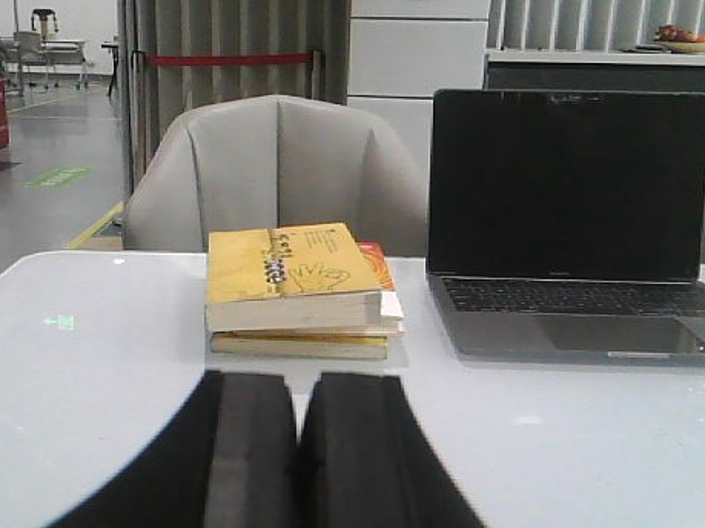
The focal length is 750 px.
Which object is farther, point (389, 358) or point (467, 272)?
point (467, 272)

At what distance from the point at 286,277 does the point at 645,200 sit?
0.433 m

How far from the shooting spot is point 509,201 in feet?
2.751

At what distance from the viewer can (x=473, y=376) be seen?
624 millimetres

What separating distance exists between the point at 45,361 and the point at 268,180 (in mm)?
632

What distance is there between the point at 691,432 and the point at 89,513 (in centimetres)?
55.5

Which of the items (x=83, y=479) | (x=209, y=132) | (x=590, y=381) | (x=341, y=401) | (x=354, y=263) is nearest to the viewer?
(x=341, y=401)

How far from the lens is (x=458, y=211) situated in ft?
2.747

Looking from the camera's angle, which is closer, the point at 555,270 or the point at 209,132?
the point at 555,270

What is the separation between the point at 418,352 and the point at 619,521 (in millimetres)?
244

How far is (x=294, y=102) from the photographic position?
4.034 feet

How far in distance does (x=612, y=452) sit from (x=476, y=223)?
36.1cm

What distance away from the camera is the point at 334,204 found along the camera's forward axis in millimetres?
1195

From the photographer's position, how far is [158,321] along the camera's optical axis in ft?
2.326

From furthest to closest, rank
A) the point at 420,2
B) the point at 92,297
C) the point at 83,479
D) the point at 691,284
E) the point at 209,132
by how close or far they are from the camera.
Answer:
1. the point at 420,2
2. the point at 209,132
3. the point at 691,284
4. the point at 92,297
5. the point at 83,479

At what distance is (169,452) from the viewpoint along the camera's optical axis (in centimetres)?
9.2

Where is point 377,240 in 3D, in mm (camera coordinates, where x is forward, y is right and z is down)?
(1165, 38, -37)

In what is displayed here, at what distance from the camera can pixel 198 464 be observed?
89 mm

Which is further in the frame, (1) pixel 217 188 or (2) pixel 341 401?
(1) pixel 217 188

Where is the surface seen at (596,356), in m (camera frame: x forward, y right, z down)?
(0.661, 0.207, 0.079)

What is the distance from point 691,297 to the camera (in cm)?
80.5

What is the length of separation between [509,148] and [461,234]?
105 millimetres

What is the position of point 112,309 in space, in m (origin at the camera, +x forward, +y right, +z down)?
(0.734, -0.237, 0.045)
